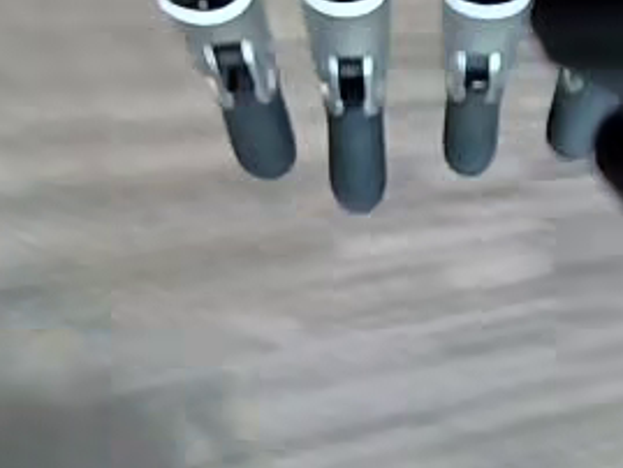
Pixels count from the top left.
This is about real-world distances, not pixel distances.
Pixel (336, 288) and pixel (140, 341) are 0.164m apart.
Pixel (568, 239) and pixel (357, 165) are 0.531m apart.
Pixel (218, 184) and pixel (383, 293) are 0.169m apart.
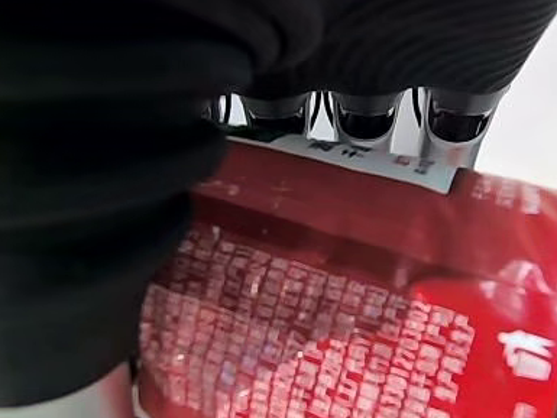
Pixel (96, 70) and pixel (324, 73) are 0.045m apart.
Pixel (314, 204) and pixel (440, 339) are 0.033m apart.
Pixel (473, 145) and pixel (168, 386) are 0.093m apart.
